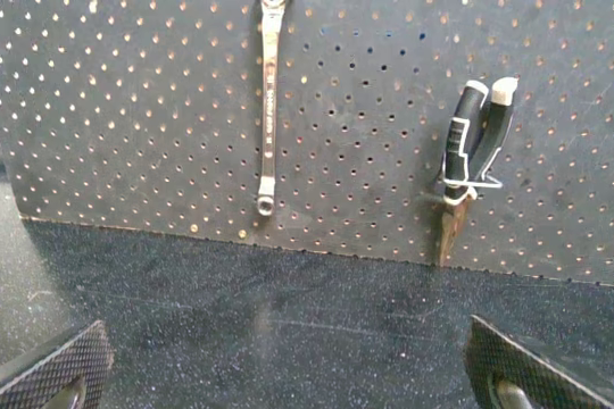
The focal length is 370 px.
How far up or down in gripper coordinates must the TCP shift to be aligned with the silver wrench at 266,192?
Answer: 2.7 in down
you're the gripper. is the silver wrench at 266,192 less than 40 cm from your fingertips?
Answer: yes
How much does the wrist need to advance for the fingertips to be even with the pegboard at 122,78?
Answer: 10.6 in
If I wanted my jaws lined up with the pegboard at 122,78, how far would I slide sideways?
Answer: 6.3 in to the left
